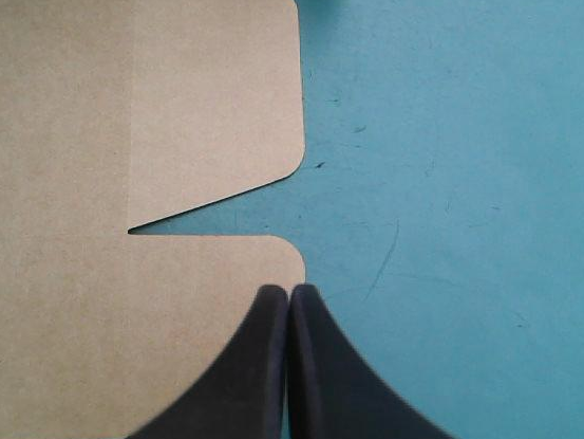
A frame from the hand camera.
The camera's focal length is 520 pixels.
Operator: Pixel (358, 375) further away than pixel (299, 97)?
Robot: no
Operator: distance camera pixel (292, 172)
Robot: roughly 29.6 centimeters
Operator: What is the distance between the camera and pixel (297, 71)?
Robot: roughly 31.0 centimeters
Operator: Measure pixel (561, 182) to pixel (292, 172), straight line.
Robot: roughly 15.7 centimeters
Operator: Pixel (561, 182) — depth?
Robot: roughly 30.9 centimeters
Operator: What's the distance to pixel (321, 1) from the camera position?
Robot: roughly 32.1 centimeters
